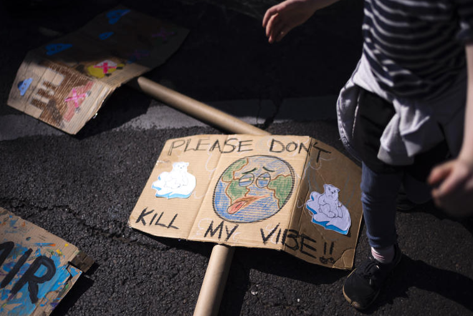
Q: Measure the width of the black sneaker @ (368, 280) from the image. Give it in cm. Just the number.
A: 7.6
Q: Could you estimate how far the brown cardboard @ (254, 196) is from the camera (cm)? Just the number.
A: 131.6
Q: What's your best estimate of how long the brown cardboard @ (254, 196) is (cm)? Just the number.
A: 55.7
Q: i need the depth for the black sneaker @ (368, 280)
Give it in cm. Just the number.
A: 119.4
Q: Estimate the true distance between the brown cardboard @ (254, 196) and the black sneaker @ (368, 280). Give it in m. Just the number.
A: 0.341
